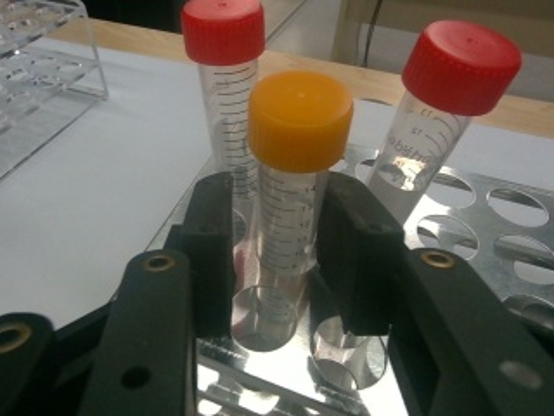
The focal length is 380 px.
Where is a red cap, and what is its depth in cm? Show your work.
Position in the image: (464, 63)
Opposite edges: (416, 44), (504, 89)
Size in pixels = √((504 - 416)² + (89 - 44)²) = 99 px
Actual size ≈ 2.0 cm
Depth = focal length × actual size / size in pixels = 380 × 2.0 / 99 = 7.7 cm
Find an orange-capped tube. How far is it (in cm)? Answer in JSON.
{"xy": [302, 103], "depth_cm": 7.1}
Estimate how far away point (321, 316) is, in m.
0.087
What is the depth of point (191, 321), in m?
0.063
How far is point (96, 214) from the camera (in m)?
0.223
